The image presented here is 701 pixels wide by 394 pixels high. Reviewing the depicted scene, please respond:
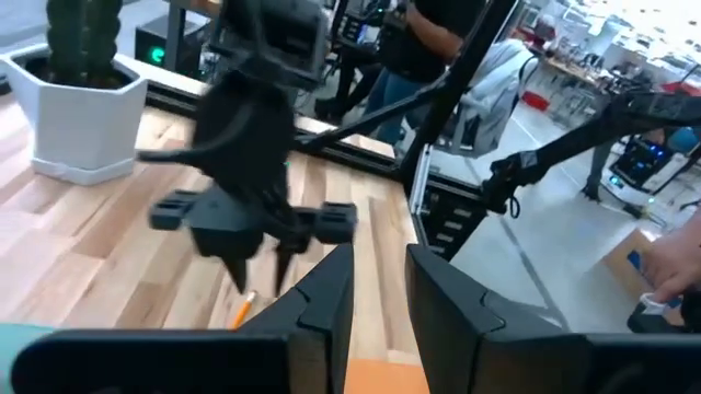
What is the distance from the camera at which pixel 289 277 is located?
489 mm

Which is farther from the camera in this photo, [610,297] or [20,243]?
[610,297]

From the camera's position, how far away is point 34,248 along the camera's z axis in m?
0.388

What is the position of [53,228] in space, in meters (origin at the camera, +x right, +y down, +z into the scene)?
(-0.354, 0.033, 0.415)

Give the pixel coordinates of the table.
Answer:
(351, 235)

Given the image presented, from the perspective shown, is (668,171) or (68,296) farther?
(668,171)

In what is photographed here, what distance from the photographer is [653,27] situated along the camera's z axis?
13.439 feet

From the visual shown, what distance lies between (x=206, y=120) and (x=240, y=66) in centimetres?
4.4

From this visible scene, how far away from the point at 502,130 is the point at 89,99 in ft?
7.366

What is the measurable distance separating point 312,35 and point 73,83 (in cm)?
35.9

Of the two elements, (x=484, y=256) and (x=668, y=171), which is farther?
(x=668, y=171)

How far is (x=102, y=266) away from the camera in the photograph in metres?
0.401

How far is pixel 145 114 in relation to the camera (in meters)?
0.666

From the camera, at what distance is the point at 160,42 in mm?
2002

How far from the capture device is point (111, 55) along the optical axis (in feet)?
1.456

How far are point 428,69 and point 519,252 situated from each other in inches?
60.34

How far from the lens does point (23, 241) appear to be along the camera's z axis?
1.280 ft

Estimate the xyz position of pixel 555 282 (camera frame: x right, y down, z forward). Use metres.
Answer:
(1.389, 0.567, 2.409)
